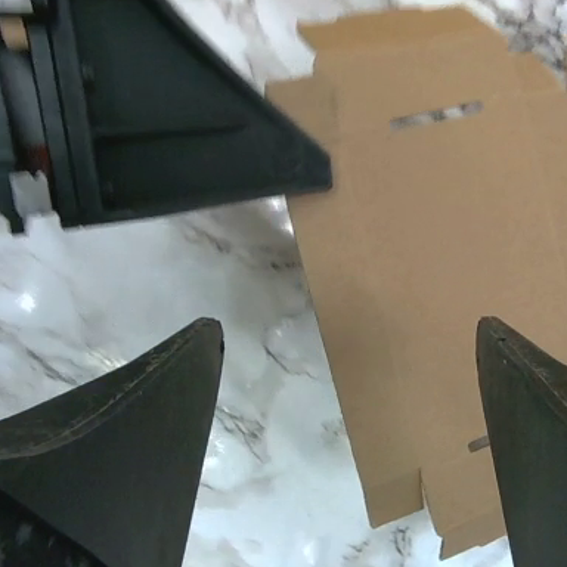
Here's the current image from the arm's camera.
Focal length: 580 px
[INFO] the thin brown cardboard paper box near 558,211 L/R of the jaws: right
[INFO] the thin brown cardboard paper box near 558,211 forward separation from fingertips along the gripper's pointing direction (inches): 3.2
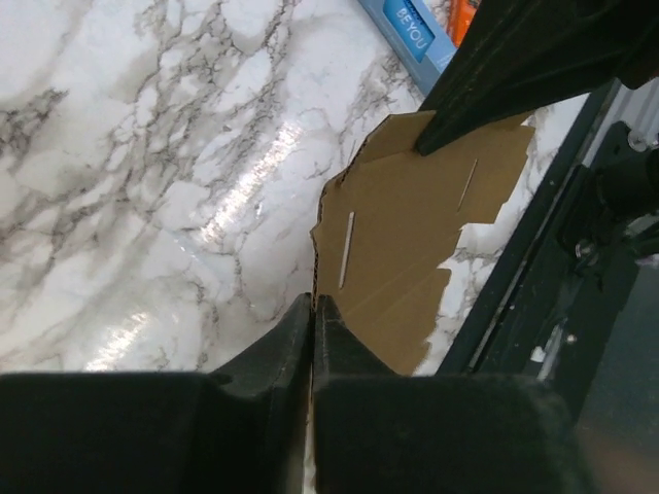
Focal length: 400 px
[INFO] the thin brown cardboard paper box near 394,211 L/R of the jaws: right
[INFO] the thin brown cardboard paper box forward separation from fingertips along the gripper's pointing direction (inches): 2.4
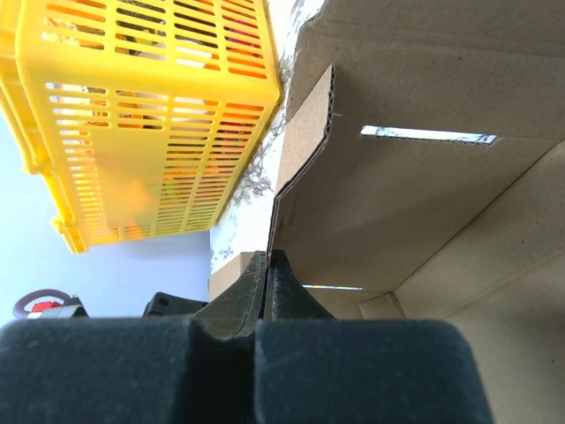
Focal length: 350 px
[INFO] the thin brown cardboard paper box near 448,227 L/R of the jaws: right
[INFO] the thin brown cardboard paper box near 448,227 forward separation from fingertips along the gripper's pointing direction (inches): 0.6
